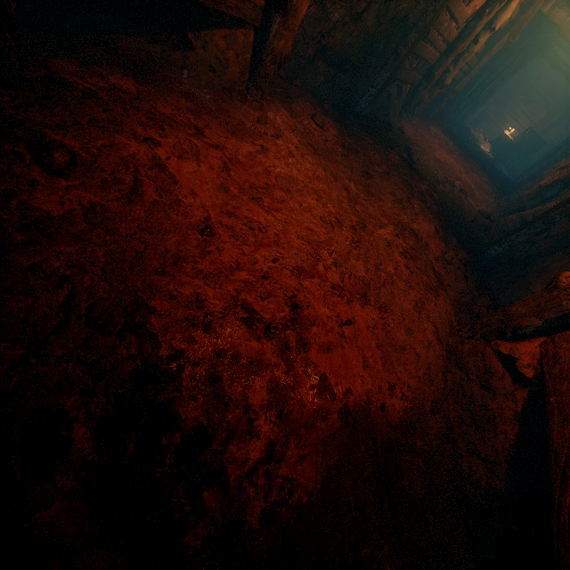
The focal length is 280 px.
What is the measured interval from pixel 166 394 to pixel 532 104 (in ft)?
83.8

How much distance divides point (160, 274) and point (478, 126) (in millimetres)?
25241

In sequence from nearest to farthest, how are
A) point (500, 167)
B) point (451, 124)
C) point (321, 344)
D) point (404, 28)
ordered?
point (321, 344) < point (404, 28) < point (451, 124) < point (500, 167)

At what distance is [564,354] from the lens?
2.37 meters

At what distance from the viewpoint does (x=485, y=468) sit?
2377mm

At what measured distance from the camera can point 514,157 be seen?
16.2 m

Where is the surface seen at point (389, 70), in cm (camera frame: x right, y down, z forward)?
(214, -437, 582)

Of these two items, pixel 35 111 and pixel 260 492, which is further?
pixel 35 111

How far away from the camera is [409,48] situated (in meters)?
5.52

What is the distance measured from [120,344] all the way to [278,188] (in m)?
2.41

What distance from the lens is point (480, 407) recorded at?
107 inches

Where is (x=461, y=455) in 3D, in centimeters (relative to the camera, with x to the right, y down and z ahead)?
(157, 152, 254)

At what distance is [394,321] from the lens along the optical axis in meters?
3.09

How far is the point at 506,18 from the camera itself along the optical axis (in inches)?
279

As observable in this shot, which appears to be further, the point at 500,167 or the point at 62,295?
the point at 500,167

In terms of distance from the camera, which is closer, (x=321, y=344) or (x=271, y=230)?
(x=321, y=344)

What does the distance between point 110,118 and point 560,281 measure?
4115 millimetres

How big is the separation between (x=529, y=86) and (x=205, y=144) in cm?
2357

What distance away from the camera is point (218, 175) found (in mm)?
2785

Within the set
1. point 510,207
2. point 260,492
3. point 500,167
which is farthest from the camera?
point 500,167

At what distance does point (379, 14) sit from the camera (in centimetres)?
509

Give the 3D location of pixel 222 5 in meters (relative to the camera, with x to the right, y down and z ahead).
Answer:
(-0.62, -2.74, 2.79)

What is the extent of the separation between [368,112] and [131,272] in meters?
7.15
